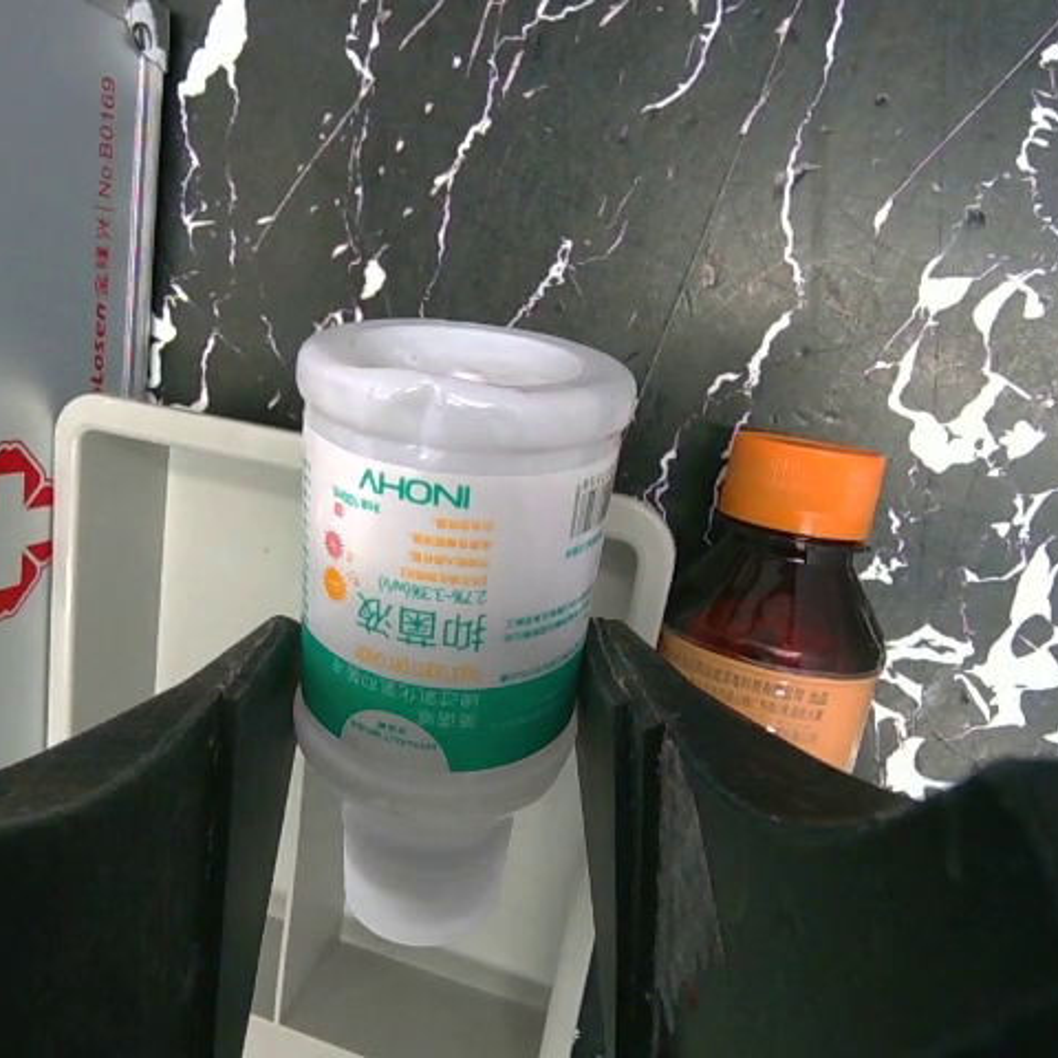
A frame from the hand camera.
Planning a pinch grasp on the white bottle at 459,439: how wide is it (cm)? 4.0
Confirm or deny: the orange cap at 792,486 is wider than 4 cm. True or false? false
Camera distance of the orange cap at 792,486 (cm)? 15.6
Compute the real length of the white bottle at 459,439. Give it in cm. 10.0
Sanity check: how long is the orange cap at 792,486 really (cm)? 2.7
